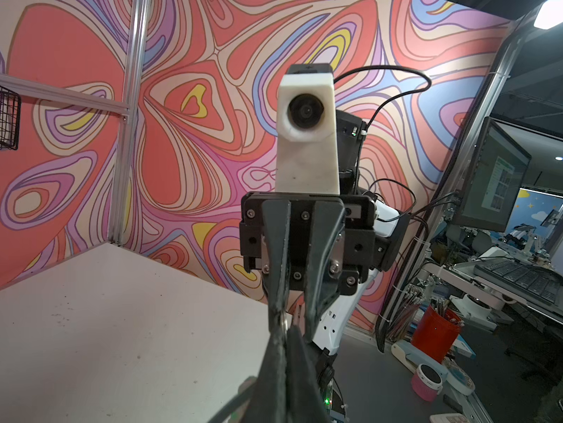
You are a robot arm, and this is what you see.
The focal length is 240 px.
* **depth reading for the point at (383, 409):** 0.59m
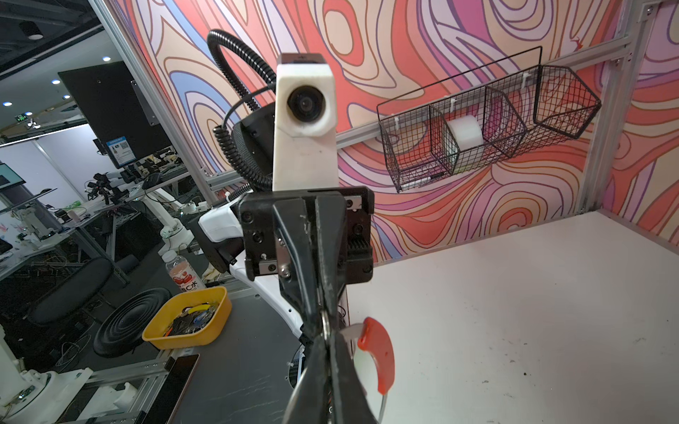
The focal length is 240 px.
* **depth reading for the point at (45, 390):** 0.61m
